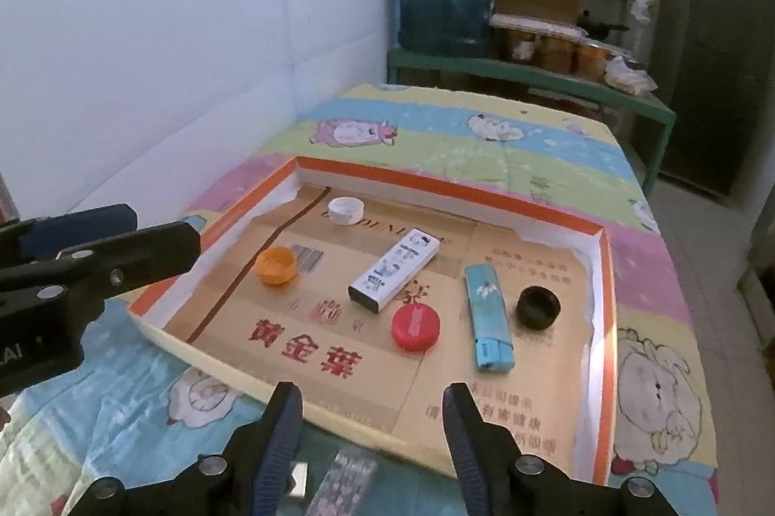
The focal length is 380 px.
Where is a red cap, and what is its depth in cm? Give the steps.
Position in the image: (414, 323)
Endpoints: (390, 327), (439, 327)
Span in pixels = 439 − 390 = 49 px
Real span ≈ 3.0 cm
Depth = focal length × real span / span in pixels = 380 × 3.0 / 49 = 23.3 cm
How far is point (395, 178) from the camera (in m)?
0.337
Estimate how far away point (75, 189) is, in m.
0.237
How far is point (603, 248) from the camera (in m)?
0.267
